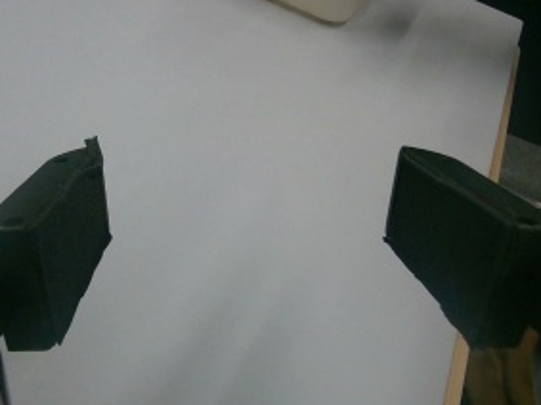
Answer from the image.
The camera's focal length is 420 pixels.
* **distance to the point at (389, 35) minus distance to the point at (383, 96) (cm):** 7.4
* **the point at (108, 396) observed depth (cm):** 15.9
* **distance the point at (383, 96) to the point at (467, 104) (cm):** 7.9
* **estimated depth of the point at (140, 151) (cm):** 24.3
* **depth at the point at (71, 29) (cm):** 30.4
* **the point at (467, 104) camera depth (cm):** 37.0
